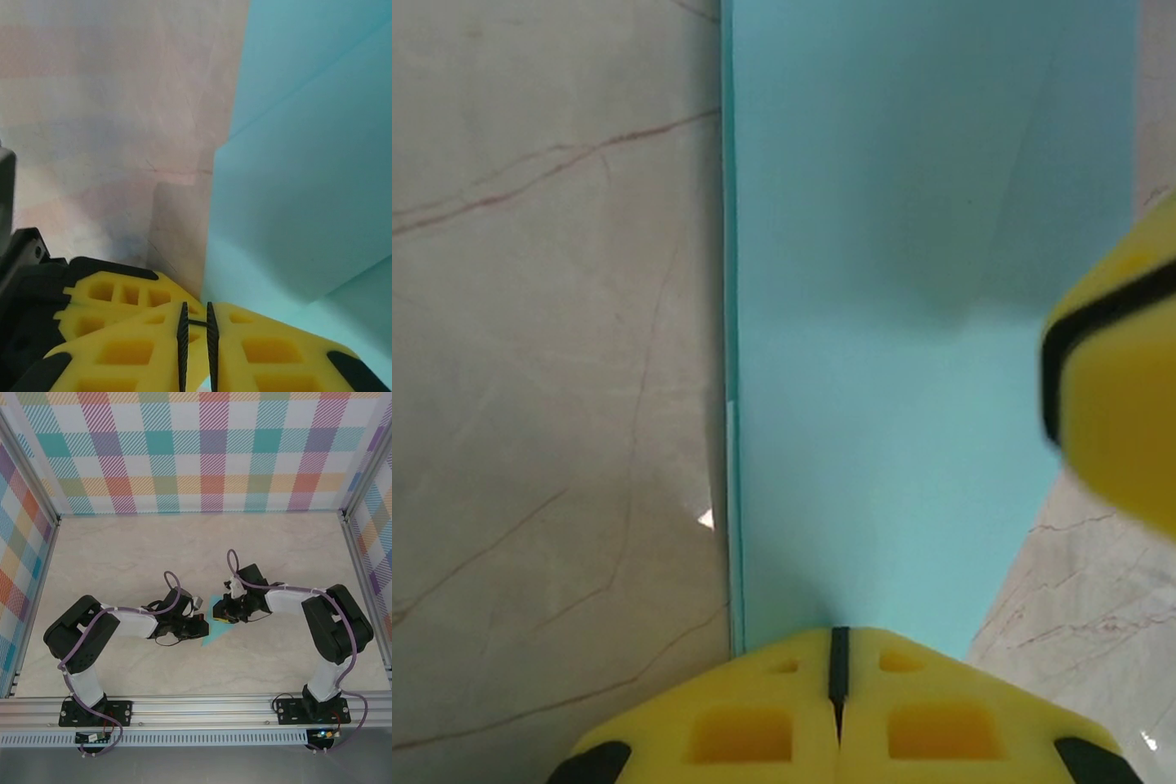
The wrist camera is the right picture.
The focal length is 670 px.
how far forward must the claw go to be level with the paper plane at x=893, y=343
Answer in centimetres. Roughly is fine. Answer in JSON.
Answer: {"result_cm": 2}
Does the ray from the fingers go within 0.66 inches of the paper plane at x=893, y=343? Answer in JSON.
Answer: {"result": false}
